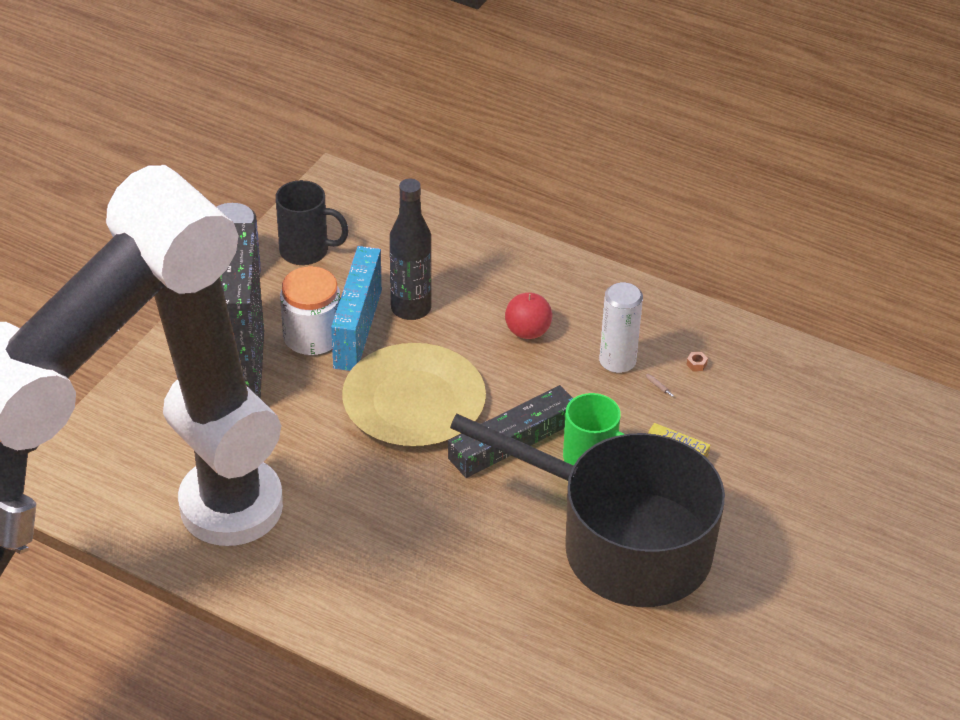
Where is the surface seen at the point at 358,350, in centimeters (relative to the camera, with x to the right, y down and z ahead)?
(-17.2, -1.3, 276.6)

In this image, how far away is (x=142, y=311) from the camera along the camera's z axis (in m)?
3.761

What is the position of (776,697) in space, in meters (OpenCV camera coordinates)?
(0.364, 0.414, 2.392)

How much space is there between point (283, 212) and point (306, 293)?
188mm

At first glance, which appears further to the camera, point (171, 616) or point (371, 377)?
point (171, 616)

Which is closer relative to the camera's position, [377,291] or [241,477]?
[241,477]

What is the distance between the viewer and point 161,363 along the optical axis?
2782 millimetres

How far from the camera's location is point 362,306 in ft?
9.030

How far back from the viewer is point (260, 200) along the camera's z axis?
4.001 m

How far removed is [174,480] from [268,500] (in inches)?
5.99

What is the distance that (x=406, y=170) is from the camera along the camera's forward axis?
4078 mm

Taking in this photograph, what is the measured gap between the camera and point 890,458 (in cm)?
267.8

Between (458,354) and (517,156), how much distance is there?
1404 millimetres

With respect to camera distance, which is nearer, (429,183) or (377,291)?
(377,291)

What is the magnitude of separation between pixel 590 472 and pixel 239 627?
49.6cm

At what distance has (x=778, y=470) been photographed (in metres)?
2.658

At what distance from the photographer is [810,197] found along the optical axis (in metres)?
4.039
